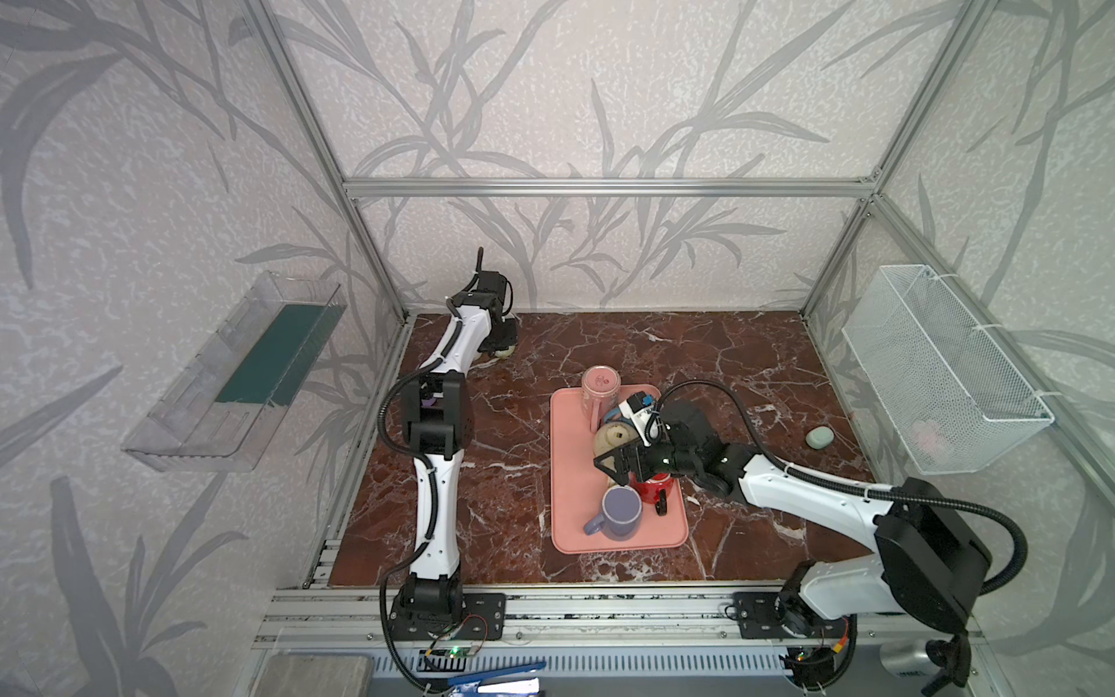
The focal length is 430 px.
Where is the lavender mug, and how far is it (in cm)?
(619, 517), 77.8 cm
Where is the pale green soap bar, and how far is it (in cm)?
(818, 438), 95.9 cm
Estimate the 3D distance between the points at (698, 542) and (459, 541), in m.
0.470
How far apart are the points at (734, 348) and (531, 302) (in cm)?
59.0
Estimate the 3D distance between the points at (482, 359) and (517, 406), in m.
0.179
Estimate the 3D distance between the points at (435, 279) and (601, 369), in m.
0.572
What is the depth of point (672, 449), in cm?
71.2
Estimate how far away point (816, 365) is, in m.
1.135
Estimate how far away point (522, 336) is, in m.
1.199
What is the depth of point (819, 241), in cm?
111.7
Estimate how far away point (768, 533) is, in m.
0.851
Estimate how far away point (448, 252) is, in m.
1.127
